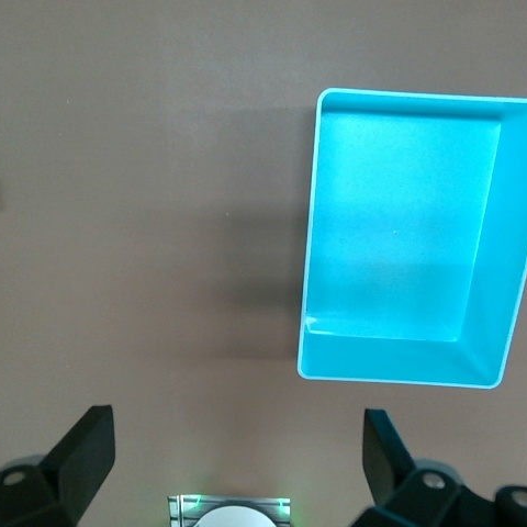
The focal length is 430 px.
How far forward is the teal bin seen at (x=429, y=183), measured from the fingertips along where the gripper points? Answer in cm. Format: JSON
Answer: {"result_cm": 37.7}
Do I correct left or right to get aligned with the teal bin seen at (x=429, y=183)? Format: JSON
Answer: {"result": "right"}
